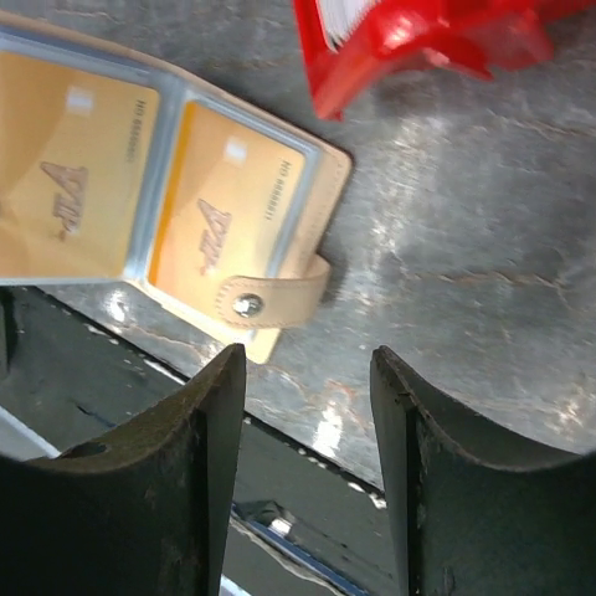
How much left-right adjustment before the fingers are lined up with the card holder at 229,205?
=> Left by 3.1 cm.
In the direction the gripper is pointing, how far off is the yellow card at 71,130?
=> Approx. 7.8 cm.
Side of the yellow card at 71,130 with respect to the end effector: left or right?
=> Left.
Report the distance the card holder at 229,205 lies ahead of the fingertips along the gripper's heading.
=> Approx. 7.4 cm.
